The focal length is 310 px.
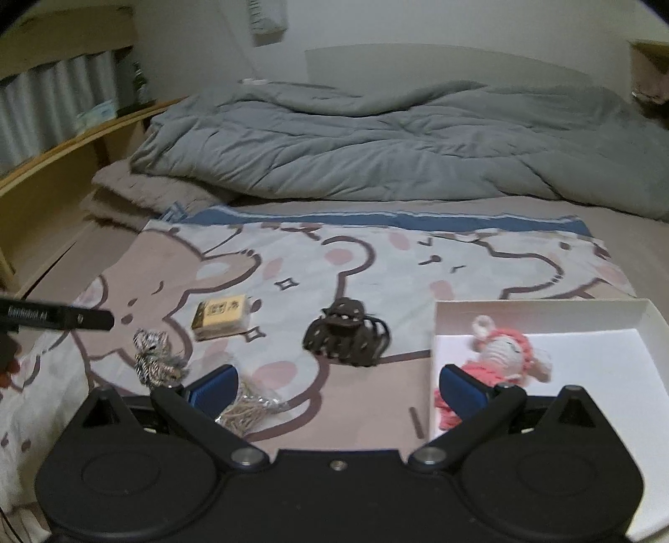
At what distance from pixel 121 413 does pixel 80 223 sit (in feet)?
3.414

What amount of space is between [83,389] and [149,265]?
0.974 ft

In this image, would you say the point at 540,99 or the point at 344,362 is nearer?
the point at 344,362

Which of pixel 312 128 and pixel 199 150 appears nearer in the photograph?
pixel 199 150

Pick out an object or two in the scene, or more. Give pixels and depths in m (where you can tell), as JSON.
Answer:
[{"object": "crinkly clear bag", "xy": [247, 407]}, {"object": "white box", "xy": [543, 311], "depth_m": 0.303}, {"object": "bear-print blanket", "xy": [292, 267], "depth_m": 0.476}, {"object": "pink crochet doll", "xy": [497, 359], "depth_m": 0.255}]

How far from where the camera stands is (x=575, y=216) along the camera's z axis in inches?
20.60

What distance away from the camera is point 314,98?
882 millimetres

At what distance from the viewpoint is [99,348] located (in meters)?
0.370

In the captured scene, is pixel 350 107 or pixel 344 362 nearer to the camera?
pixel 344 362

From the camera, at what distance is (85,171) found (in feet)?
2.815

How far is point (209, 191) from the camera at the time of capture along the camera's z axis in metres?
0.742

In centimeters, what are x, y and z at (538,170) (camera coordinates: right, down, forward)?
(46.9, -28.5, 59.3)

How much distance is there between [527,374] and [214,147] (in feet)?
2.571

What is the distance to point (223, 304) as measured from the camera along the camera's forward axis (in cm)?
39.3

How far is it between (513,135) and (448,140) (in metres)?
0.175

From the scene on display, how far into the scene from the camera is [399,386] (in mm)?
300

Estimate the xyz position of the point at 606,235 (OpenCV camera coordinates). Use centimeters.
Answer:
(56.0, -11.4, 47.3)

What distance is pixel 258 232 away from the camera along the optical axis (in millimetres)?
562
